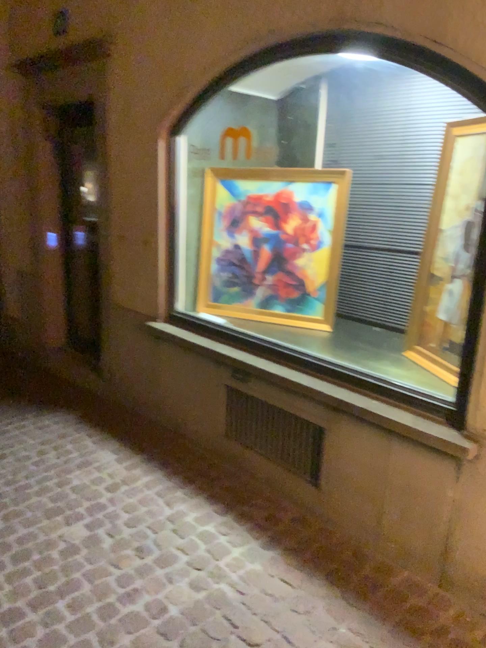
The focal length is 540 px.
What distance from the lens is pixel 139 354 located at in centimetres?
358

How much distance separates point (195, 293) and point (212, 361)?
2.15ft

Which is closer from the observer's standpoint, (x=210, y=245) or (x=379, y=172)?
(x=379, y=172)

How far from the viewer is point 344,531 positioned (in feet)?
7.95

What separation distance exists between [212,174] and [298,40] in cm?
87

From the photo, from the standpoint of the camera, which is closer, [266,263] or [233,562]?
[233,562]

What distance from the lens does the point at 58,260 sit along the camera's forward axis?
14.8 ft

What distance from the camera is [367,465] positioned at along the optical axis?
2.31m

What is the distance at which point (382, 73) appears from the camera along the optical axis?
3.07 m

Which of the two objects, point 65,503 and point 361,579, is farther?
point 65,503

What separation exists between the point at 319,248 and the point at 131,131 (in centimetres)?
136

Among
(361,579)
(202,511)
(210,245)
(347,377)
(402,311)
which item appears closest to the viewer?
(361,579)

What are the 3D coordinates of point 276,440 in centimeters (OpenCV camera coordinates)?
(17, 63, 278)

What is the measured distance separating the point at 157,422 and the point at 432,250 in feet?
6.54

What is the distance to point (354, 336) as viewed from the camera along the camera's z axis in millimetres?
3049

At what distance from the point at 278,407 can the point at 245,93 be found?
197cm

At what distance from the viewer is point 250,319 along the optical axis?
336 cm

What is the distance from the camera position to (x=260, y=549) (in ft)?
7.62

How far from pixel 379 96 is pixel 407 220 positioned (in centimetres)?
73

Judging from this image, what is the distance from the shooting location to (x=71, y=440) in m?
3.31

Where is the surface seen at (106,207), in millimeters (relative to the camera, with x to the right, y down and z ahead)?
(-901, -726, 3602)

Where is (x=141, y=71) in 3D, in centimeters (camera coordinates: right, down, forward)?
(-59, -144, 317)

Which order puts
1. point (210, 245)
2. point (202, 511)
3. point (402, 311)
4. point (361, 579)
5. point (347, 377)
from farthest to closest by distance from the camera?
point (210, 245) > point (402, 311) > point (202, 511) > point (347, 377) > point (361, 579)
